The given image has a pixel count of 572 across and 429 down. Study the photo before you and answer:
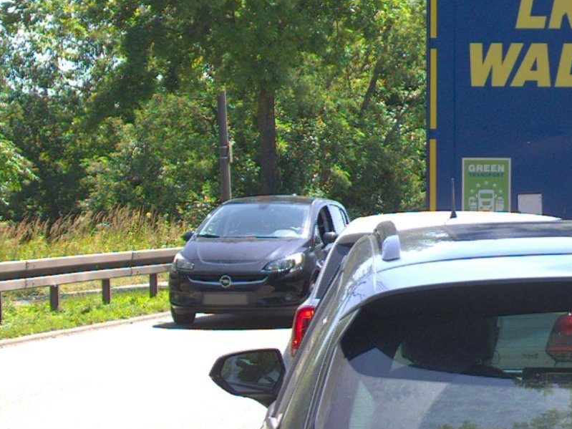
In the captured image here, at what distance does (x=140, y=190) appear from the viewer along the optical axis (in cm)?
5535

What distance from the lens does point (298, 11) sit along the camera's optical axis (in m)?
39.7

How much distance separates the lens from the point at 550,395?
4.20 meters

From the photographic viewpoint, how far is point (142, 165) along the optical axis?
2207 inches

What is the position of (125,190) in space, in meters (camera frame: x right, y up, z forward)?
(-3.63, 0.55, 55.78)

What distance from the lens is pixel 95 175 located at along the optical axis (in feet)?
200

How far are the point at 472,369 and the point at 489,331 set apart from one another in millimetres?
105

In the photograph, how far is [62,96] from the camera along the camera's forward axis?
201ft

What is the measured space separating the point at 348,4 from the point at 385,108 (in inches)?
627

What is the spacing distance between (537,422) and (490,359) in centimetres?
26

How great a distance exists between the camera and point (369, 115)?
54645mm

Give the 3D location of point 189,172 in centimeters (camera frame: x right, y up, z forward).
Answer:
(-210, 90, 5329)

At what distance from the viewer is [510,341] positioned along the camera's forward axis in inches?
172

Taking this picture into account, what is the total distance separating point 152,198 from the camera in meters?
55.3

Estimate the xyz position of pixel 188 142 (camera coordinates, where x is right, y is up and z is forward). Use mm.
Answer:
(-2123, 1579, 53903)
